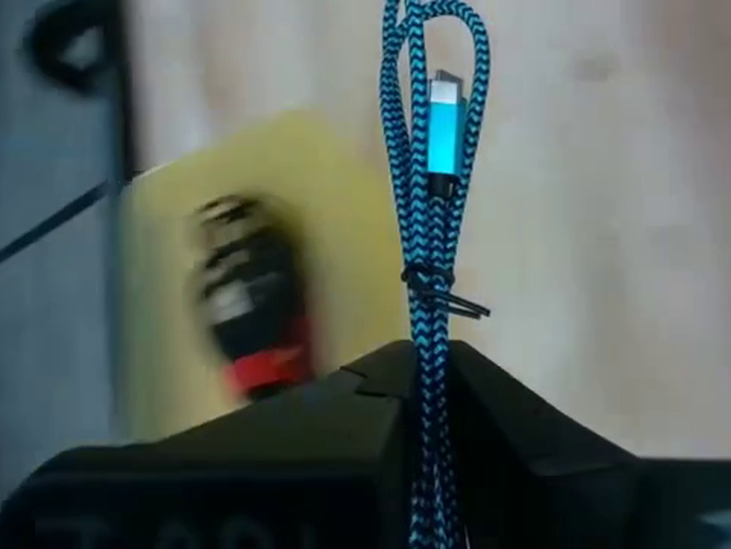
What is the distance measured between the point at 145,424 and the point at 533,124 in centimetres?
22.9

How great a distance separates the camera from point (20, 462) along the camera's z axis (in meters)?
2.044

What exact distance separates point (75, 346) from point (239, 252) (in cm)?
209.1

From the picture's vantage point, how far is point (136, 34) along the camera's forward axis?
0.394 metres

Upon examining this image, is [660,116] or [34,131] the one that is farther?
[34,131]

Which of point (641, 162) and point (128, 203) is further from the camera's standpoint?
point (128, 203)

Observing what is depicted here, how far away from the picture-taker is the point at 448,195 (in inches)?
3.99

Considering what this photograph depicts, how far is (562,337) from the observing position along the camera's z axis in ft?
0.642

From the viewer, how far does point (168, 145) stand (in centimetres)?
35.7

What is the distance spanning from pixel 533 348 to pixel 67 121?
8.615 ft

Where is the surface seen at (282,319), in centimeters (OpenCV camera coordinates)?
(-3.6, 2.0, 21.9)

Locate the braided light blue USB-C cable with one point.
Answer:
(433, 182)

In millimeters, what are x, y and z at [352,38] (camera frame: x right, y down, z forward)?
(-7, -129, 271)

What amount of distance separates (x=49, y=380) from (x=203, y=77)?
2177mm

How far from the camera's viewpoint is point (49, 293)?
7.055 feet

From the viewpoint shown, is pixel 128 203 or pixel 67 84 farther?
pixel 67 84

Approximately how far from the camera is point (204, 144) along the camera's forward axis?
33.3cm

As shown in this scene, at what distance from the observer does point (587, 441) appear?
6.2 cm
